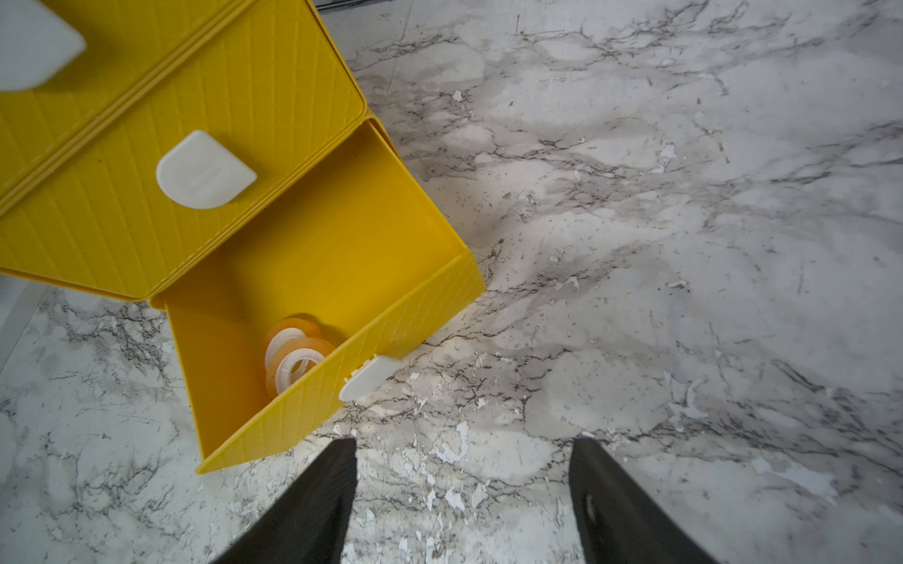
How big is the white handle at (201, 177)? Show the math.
True size ≈ 3.8 cm
Opposite edges: (179, 204), (226, 148)
Size in pixels = √((226 − 179)² + (204 − 148)²) = 73 px
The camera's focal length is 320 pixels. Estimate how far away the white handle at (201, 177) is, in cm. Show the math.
Distance = focal length × true size ÷ size in pixels = 320 × 3.8 ÷ 73 = 16.7 cm
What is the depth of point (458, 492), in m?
0.191
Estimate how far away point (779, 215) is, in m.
0.193
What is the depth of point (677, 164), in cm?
21.9
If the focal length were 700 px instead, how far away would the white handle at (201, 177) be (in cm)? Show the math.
Distance = focal length × true size ÷ size in pixels = 700 × 3.8 ÷ 73 = 36.4 cm
